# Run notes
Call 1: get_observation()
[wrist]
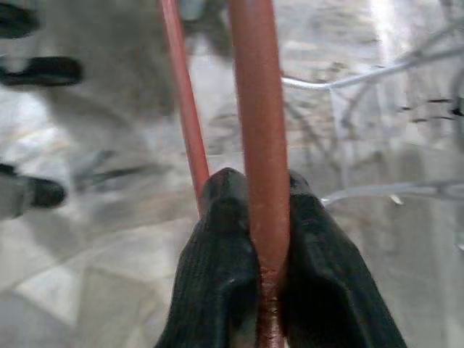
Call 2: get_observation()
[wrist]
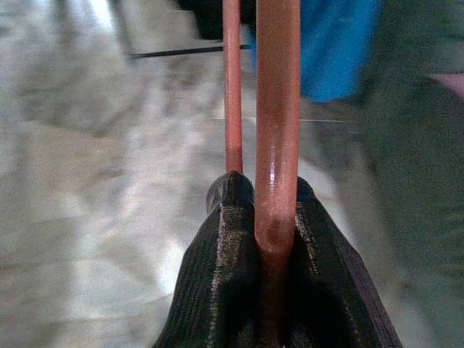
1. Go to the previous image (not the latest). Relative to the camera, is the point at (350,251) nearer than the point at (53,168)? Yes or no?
yes
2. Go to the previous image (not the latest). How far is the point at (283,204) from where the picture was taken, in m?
0.061 meters
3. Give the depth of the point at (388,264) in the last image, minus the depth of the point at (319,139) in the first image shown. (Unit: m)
-0.208 meters
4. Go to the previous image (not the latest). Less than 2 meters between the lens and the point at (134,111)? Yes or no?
yes
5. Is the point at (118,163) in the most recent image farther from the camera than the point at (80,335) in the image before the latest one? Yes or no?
yes
